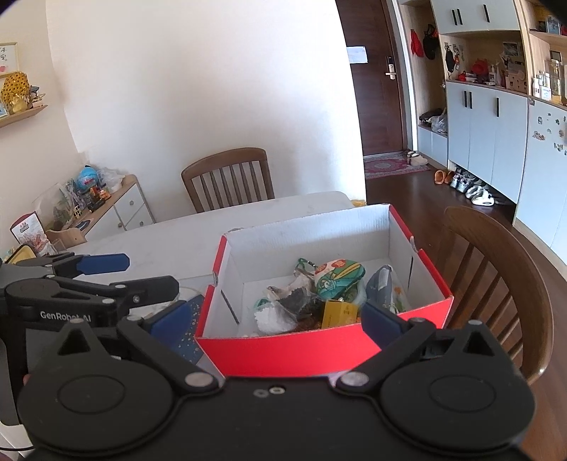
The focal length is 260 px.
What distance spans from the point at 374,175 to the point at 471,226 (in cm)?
218.5

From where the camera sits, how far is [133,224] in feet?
4.145

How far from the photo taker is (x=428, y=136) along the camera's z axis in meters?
2.334

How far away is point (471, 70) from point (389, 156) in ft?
4.750

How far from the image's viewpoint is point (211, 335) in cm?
28.7

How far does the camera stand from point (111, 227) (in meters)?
1.067

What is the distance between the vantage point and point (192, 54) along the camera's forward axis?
3.301 ft

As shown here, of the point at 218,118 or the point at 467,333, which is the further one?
the point at 218,118

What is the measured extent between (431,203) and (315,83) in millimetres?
1423

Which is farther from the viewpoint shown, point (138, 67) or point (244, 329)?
point (138, 67)

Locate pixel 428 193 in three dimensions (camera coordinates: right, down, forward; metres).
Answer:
(1.331, -0.441, 2.054)

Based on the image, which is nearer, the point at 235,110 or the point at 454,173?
the point at 235,110

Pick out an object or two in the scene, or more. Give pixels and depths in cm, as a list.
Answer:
- grey packet (381, 283): 32.3 cm
- wooden chair (496, 283): 39.8 cm

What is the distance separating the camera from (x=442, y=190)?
80.24 inches

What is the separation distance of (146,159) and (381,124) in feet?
8.364

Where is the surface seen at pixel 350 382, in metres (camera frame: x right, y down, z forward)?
(0.017, 0.034, 0.056)

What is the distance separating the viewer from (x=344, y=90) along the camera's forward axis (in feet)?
3.774

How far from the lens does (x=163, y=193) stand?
1421 mm
